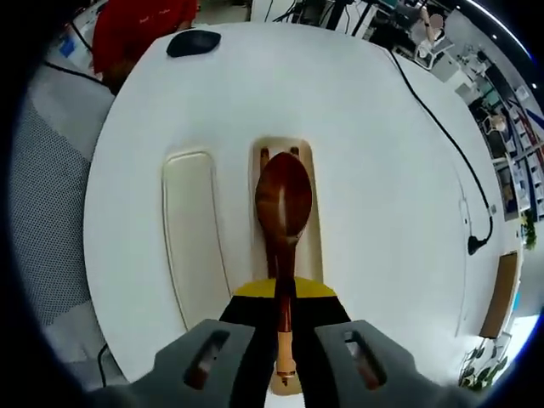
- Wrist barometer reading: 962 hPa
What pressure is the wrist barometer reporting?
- The wrist barometer is reporting 962 hPa.
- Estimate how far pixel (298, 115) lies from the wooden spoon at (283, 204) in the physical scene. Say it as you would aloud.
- Twelve centimetres.
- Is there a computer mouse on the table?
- Yes, there is a computer mouse near the table's edge.
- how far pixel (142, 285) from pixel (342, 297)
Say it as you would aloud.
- Nineteen centimetres.
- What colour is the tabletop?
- White.
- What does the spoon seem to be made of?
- The spoon seems to be made of wood.
